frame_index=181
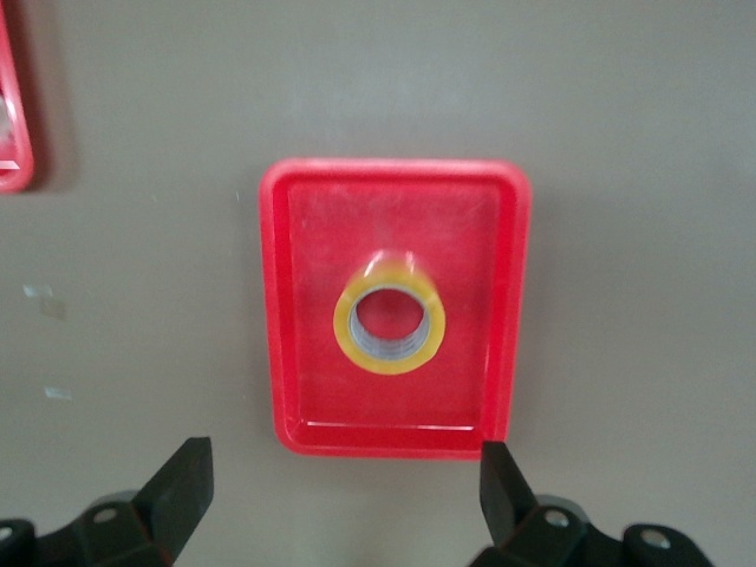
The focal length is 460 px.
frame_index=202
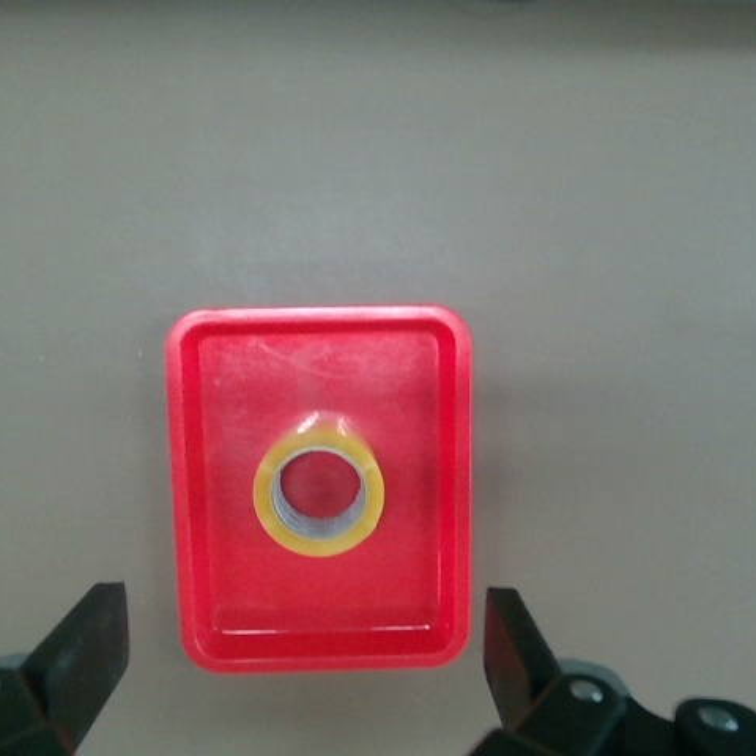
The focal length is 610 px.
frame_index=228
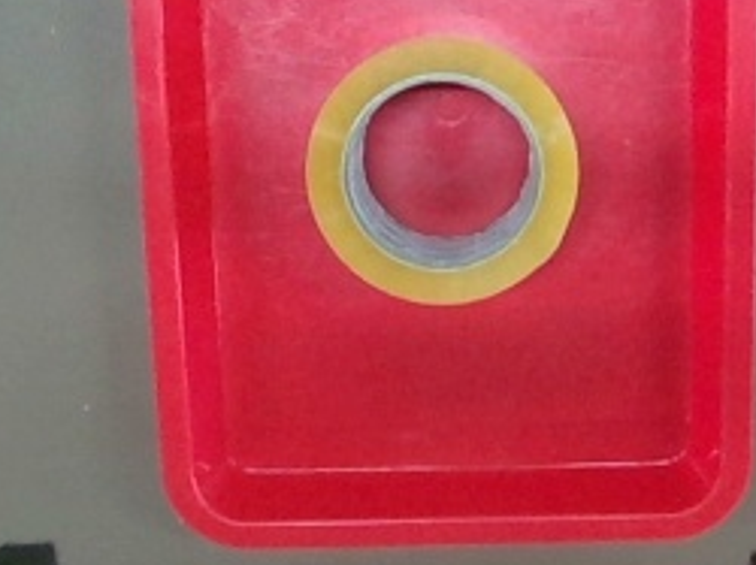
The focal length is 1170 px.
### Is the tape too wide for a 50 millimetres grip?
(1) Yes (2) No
(1)

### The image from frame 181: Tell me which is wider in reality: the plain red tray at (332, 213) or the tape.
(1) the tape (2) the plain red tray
(2)

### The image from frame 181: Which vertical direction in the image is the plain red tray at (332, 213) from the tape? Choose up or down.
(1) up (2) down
(1)

